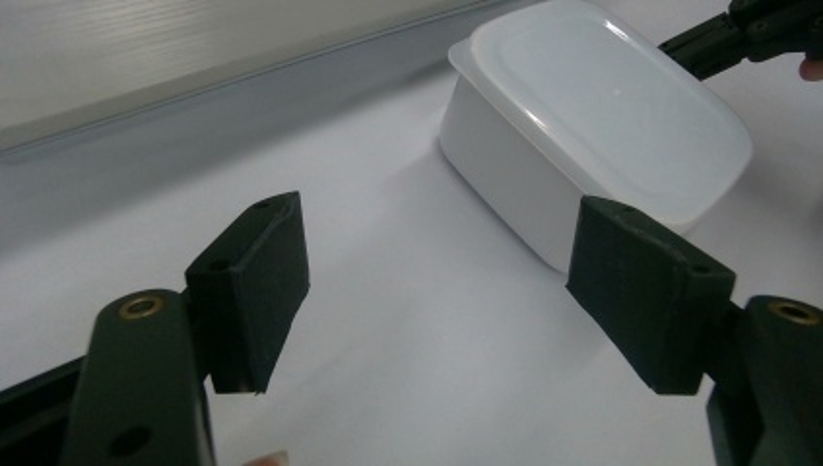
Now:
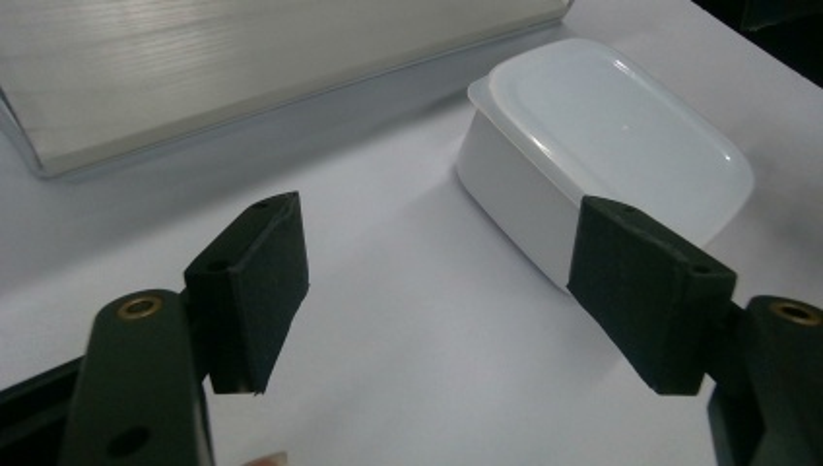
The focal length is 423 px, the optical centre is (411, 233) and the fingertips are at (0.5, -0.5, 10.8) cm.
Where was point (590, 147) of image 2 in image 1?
[583, 116]
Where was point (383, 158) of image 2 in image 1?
[361, 130]
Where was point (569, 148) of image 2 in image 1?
[561, 117]
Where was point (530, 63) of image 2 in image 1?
[515, 24]
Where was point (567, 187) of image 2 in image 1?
[562, 162]
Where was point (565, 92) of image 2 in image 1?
[554, 55]
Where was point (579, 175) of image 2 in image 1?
[572, 146]
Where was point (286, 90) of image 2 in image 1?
[254, 58]
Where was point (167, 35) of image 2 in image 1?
[117, 0]
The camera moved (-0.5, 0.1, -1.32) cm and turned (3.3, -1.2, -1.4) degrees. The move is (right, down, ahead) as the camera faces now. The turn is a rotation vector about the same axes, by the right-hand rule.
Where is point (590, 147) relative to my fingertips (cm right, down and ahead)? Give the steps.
Same point in image 1: (583, 116)
Lens distortion: small
Corrected for the turn = (583, 116) rotated by (-3.3, 1.2, 1.4) degrees = (593, 145)
Parallax in x = 593 - 590 = 3 px, too small to triangulate
Depth by eye: about 19.2 cm
Right of the camera = (x - centre x) * depth / focal length = (590 - 411) * 19.2 / 423 = 8.1 cm
Down from the camera = (y - centre y) * depth / focal length = (147 - 233) * 19.2 / 423 = -3.9 cm
From the fingertips = (right, down, depth) - fingertips = (8.1, -3.9, 19.2) - (0.5, -0.5, 10.8) = (7.6, -3.4, 8.4) cm
Between the fingers? no
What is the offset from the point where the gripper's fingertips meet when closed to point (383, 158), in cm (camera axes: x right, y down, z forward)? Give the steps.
Same point in image 1: (361, 130)
Lens distortion: small, but the point shifts too little to triangulate reliably
Depth by eye: about 24.2 cm
Right of the camera = (x - centre x) * depth / focal length = (383 - 411) * 24.2 / 423 = -1.6 cm
Down from the camera = (y - centre y) * depth / focal length = (158 - 233) * 24.2 / 423 = -4.3 cm
From the fingertips = (right, down, depth) - fingertips = (-1.6, -4.3, 24.2) - (0.5, -0.5, 10.8) = (-2.1, -3.8, 13.4) cm
Between the fingers? no
